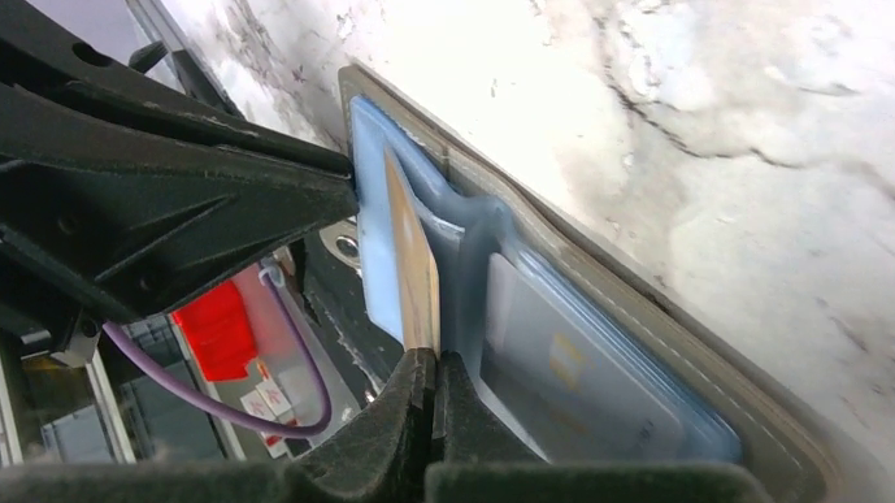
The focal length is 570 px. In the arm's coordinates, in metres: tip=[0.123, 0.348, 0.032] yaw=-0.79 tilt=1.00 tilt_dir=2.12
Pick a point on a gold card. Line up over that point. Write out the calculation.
Gold card: pixel (420, 289)
Where the gripper would land: (499, 331)
Error right in the image ≈ -0.011 m
Error up in the image ≈ 0.016 m
Image right, in the arm's axes = (cos(yaw), sin(yaw)) = (cos(-0.79), sin(-0.79)) = (0.704, -0.710)
Image up, in the arm's axes = (-sin(yaw), cos(yaw)) = (0.710, 0.704)
Move = error right × image right + error up × image up = -0.011 × (0.704, -0.710) + 0.016 × (0.710, 0.704) = (0.004, 0.019) m
Target = tip + move = (0.123, 0.348) + (0.004, 0.019) = (0.127, 0.367) m
Distance to move = √(0.004² + 0.019²) = 0.019 m
Already lined up (within 0.02 m)? 0.019 < 0.02, so yes
